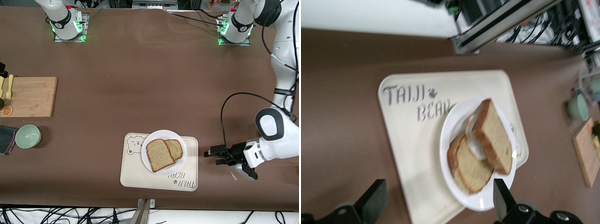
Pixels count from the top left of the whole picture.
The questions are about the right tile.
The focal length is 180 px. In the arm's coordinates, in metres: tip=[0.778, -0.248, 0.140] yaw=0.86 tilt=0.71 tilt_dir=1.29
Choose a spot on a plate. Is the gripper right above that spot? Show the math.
Plate: pixel (455, 184)
Going straight down, the gripper lands at: (387, 169)
Gap right in the picture ≈ 0.109 m
Gap up in the picture ≈ -0.033 m
Picture right, in the arm's axes = (cos(yaw), sin(yaw)) = (cos(0.86), sin(0.86)) = (0.652, 0.758)
Picture up, in the arm's axes = (-sin(yaw), cos(yaw)) = (-0.758, 0.652)
Move = gap right × picture right + gap up × picture up = 0.109 × (0.652, 0.758) + (-0.033) × (-0.758, 0.652) = (0.096, 0.061) m
Target = tip + move = (0.778, -0.248) + (0.096, 0.061) = (0.874, -0.187) m
Length of the move = √(0.096² + 0.061²) = 0.114 m
Lined up (within 0.02 m)? 0.114 ≥ 0.02, so no
